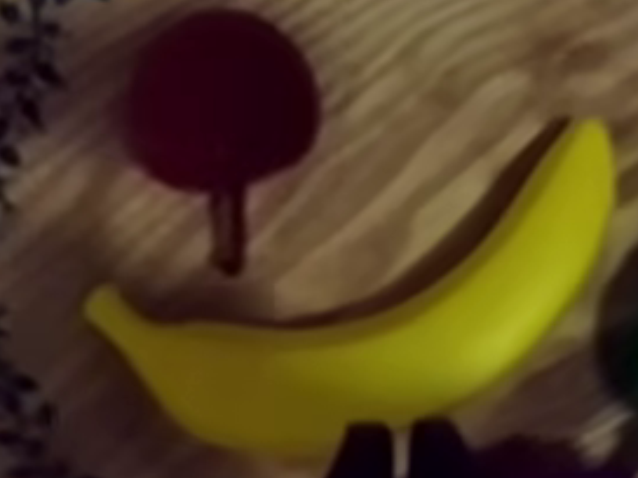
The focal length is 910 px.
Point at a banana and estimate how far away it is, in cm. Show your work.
Position in the image: (374, 338)
Endpoints: (152, 393), (605, 234)
Apparent size = sqrt((605 - 152)^2 + (393 - 234)^2) = 480 px
True size ≈ 13.6 cm
Distance from the camera = focal length * true size / apparent size = 910 * 13.6 / 480 = 25.8 cm
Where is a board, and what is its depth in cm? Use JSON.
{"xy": [421, 48], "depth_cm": 27.0}
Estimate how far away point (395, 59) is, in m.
0.270
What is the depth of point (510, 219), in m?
0.254
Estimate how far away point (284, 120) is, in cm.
22.9
